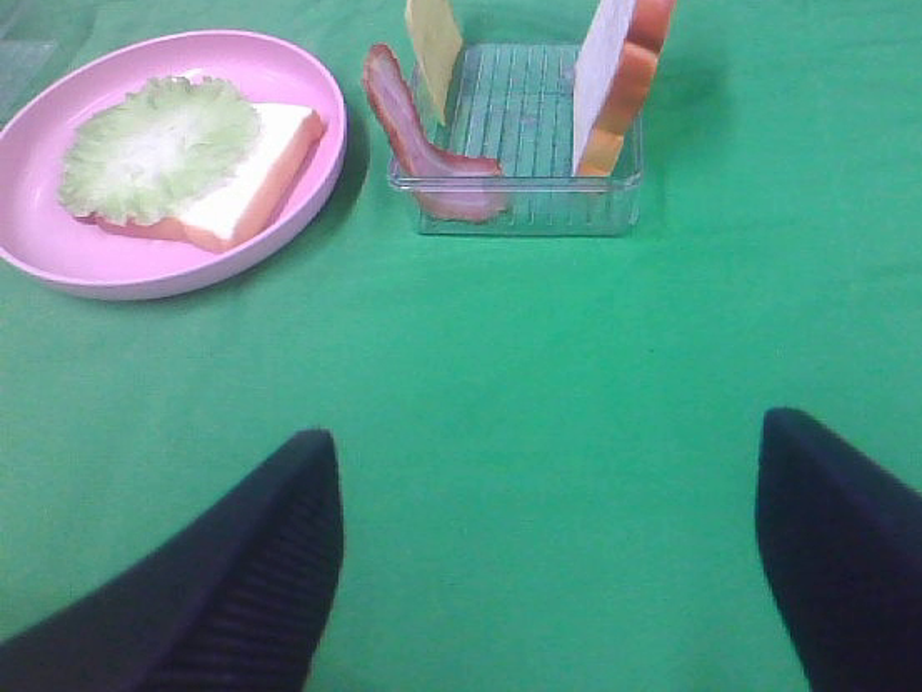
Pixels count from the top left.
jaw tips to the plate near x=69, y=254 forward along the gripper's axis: 34.4 cm
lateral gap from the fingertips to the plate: 25.3 cm left
